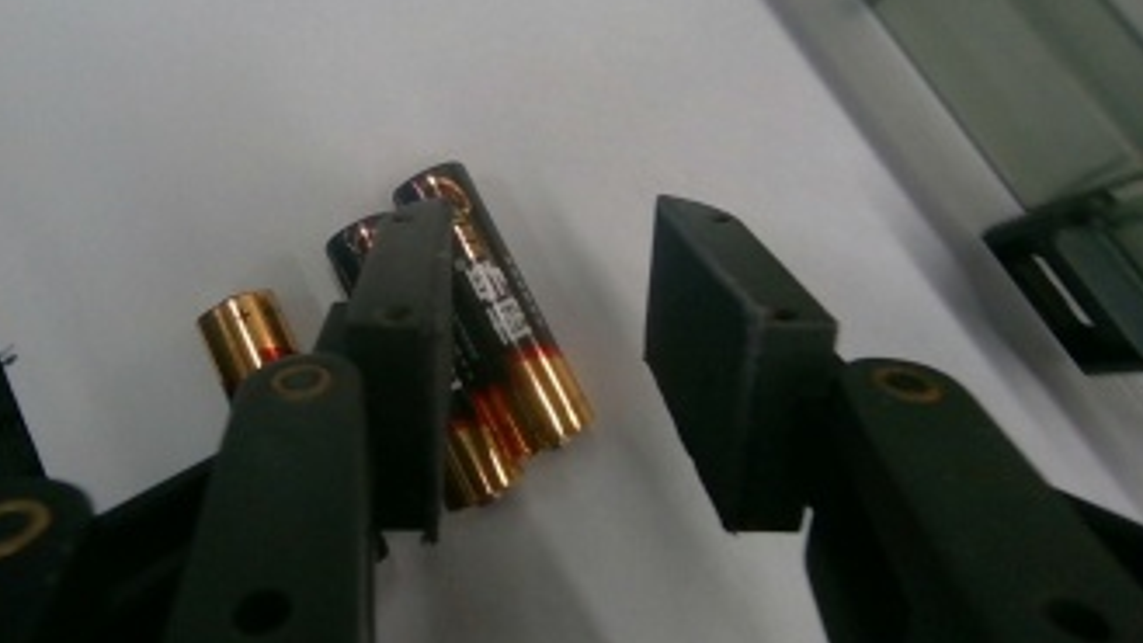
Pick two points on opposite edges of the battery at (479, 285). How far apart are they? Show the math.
Physical size ≈ 4.7 cm
Edge pixels: (421, 176), (563, 443)
Size in the image = √((563 - 421)² + (443 - 176)²) = 302 px
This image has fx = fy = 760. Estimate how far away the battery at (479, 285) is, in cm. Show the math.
Depth = focal length · physical size / size in the image = 760 · 4.7 / 302 = 11.8 cm
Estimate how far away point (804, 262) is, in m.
0.13
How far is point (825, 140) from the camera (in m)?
0.14
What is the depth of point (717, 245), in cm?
8.5
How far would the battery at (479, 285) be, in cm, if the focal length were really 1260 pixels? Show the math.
Depth = focal length · physical size / size in the image = 1260 · 4.7 / 302 = 19.6 cm
